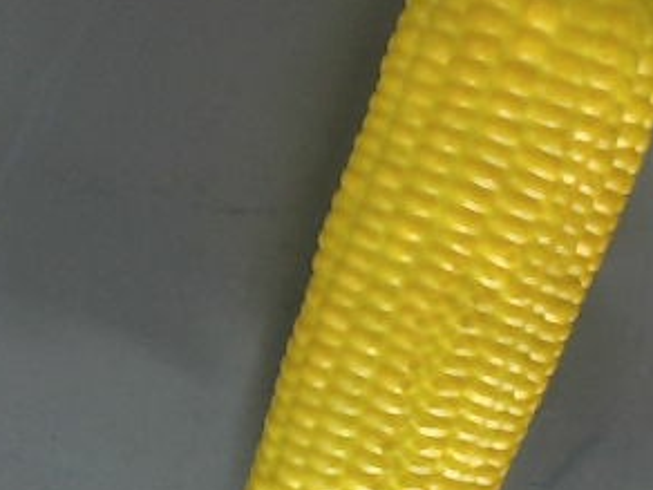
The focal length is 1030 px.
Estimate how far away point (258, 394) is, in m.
0.220
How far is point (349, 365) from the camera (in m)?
0.181
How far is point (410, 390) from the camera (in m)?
0.179
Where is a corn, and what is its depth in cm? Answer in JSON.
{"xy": [506, 135], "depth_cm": 17.4}
